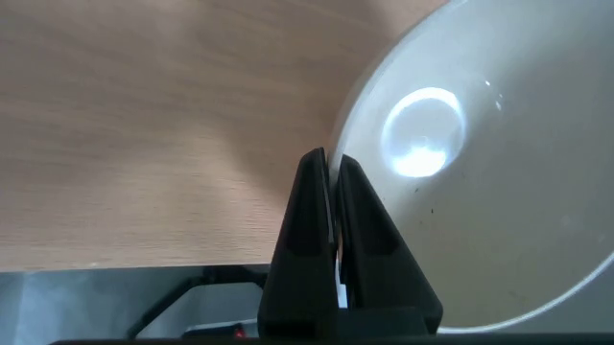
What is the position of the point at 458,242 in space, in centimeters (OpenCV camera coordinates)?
(7.8, 3.5, 16.0)

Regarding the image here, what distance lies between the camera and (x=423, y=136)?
6.30 inches

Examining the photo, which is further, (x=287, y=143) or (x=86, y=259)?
(x=287, y=143)

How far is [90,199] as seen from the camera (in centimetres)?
12.1

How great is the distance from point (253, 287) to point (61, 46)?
0.713m

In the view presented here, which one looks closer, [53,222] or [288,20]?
[53,222]

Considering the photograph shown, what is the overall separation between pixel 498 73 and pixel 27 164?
0.199 metres

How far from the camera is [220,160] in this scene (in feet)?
0.480

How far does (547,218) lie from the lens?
0.501 feet

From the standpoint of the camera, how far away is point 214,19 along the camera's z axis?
0.490 ft

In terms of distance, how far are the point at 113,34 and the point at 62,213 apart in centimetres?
7.5

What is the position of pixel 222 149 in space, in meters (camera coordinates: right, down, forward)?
(-0.040, -0.012, 0.147)

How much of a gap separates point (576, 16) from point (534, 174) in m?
0.073

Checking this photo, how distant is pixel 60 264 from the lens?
0.380 ft

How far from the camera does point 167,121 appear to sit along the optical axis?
13.6 centimetres

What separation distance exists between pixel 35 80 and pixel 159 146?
0.048 m

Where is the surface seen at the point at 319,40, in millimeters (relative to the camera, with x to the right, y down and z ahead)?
(8, -77, 177)

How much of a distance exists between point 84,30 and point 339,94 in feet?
0.403

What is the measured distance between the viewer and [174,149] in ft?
0.449

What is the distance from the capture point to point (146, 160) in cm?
13.1

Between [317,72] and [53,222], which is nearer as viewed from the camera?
[53,222]
